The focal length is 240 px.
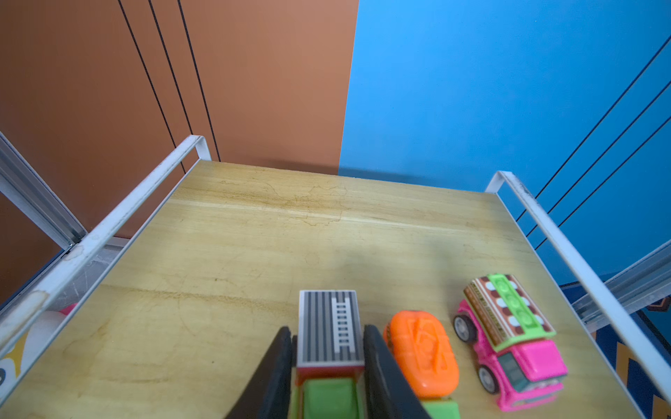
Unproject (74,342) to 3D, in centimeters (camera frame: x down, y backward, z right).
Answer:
(6.4, -11.6, -12.5)

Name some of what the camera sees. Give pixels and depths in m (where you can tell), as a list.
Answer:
- pink truck (512, 341): 0.104 m
- shelves (138, 207)
- ladder-topped truck (329, 311): 0.099 m
- orange truck (422, 356): 0.091 m

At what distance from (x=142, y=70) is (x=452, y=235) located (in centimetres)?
42.2

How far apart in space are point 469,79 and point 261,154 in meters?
0.304

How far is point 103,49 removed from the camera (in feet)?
1.005

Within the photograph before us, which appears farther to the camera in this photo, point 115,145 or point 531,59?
point 115,145

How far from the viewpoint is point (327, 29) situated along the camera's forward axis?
0.876ft

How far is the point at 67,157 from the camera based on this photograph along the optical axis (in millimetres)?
435

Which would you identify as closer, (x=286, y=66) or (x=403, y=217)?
(x=403, y=217)

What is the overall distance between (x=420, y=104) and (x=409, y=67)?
0.046 metres

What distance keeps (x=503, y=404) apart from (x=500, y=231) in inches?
4.91

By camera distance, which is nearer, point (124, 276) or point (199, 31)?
point (124, 276)

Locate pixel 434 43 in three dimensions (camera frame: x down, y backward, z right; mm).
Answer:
(-170, -265, 121)

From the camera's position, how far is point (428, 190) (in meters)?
0.224

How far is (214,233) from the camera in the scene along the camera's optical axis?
170 mm

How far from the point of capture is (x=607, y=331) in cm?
52.4

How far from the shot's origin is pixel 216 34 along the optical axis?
282 mm

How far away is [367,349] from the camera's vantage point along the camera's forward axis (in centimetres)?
8.6
